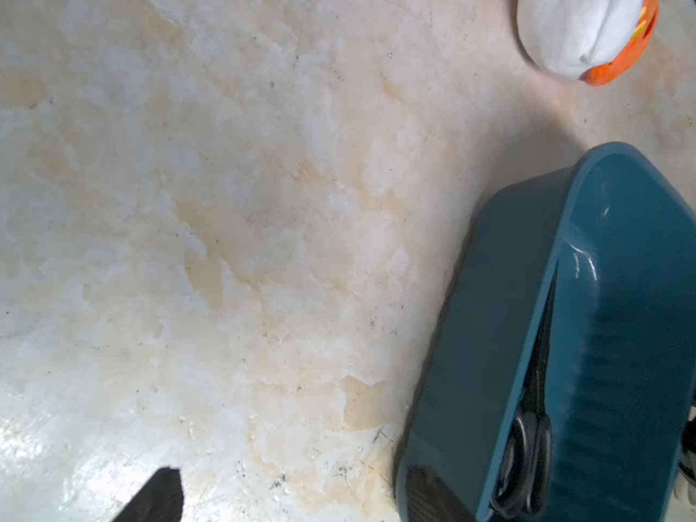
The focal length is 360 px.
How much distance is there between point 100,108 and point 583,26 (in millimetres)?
252

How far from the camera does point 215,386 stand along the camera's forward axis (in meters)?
0.164

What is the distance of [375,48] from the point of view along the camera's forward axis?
21.1 cm

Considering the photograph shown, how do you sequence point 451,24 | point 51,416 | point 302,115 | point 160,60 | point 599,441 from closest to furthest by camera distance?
1. point 51,416
2. point 160,60
3. point 302,115
4. point 451,24
5. point 599,441

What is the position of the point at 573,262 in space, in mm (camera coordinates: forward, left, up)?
(295, -165, -3)

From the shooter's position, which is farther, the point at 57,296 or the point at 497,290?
the point at 497,290

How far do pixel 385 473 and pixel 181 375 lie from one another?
13.4cm

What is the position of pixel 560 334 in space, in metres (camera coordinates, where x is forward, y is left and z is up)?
(0.291, -0.156, -0.053)

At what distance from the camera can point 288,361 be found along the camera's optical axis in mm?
183

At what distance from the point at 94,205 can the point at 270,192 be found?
3.07 inches

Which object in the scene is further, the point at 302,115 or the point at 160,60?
the point at 302,115

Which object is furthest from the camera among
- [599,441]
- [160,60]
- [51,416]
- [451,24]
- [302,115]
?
[599,441]

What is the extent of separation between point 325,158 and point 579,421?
25.7 centimetres

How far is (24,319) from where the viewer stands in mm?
126

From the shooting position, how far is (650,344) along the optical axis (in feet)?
0.900

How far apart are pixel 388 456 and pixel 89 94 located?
0.230 meters

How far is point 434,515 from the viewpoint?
78 millimetres

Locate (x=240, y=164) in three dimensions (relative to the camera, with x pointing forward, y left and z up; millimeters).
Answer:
(171, 53, 43)

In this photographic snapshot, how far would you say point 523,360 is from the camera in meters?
0.171

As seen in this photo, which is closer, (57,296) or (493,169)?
(57,296)

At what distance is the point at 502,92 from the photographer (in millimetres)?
264

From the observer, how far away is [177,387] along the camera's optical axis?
155 millimetres

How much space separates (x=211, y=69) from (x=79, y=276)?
0.104 meters
